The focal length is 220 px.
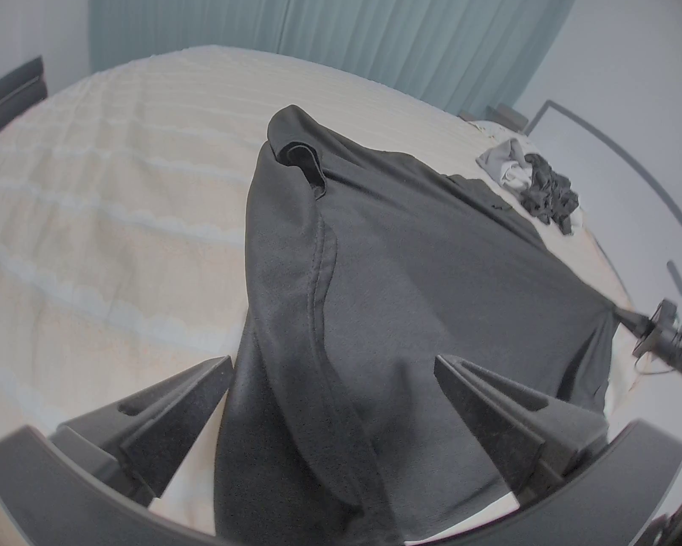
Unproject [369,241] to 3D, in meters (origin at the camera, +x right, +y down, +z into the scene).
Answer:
(0.024, -0.026, 0.182)

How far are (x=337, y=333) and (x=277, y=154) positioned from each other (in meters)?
0.167

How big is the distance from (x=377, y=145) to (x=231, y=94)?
11.16 inches

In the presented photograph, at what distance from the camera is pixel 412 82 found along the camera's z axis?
1106mm

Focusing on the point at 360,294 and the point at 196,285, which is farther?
the point at 360,294

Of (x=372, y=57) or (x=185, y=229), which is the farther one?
(x=372, y=57)

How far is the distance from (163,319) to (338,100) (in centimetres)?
56.0

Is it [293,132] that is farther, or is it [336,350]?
[293,132]

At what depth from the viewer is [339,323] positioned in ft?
0.432

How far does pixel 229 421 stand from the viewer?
0.086m

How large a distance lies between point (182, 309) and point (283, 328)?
61mm

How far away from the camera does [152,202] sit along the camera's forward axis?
137mm

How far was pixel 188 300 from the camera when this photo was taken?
11.4 centimetres

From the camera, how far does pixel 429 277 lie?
181 millimetres

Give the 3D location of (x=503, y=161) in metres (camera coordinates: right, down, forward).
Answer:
(0.430, -0.281, 0.456)

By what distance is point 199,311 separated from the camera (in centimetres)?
11.4

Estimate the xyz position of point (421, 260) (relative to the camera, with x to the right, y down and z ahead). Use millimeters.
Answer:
(72, -10, 190)

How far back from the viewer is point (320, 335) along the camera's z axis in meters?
0.123

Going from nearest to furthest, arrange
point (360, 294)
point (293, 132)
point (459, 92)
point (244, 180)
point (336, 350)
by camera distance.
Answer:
1. point (336, 350)
2. point (360, 294)
3. point (244, 180)
4. point (293, 132)
5. point (459, 92)

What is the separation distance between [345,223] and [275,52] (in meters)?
1.545

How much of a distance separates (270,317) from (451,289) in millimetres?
150

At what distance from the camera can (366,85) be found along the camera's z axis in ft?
2.341

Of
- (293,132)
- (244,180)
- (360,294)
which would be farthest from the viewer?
(293,132)
